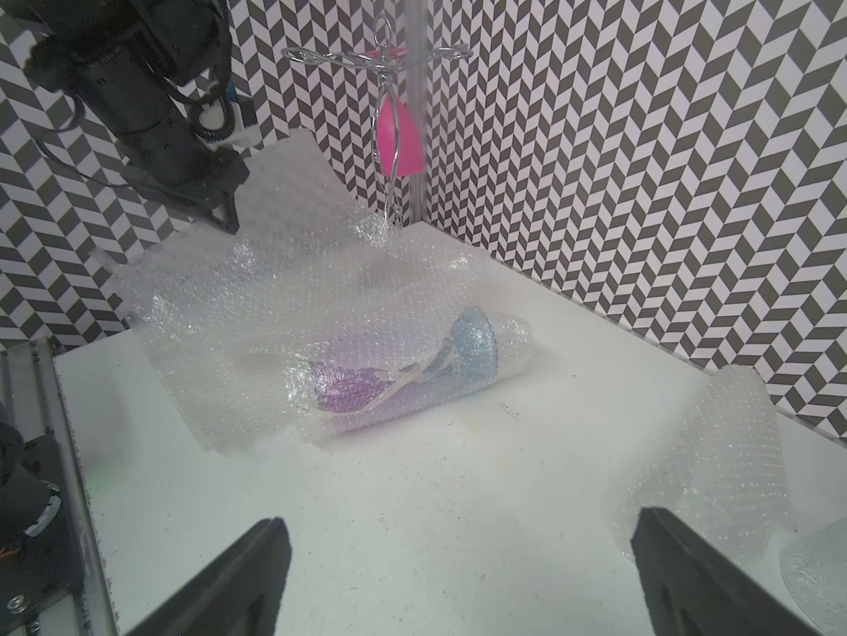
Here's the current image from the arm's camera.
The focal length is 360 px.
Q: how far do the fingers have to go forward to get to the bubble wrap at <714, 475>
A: 18.1 centimetres from the fingertips.
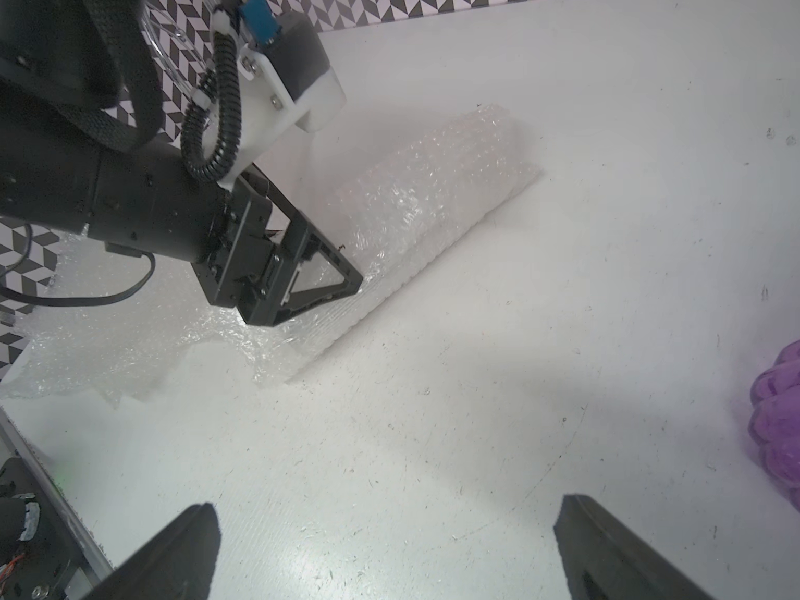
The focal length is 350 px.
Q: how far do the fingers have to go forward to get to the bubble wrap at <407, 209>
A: 24.7 centimetres from the fingertips.
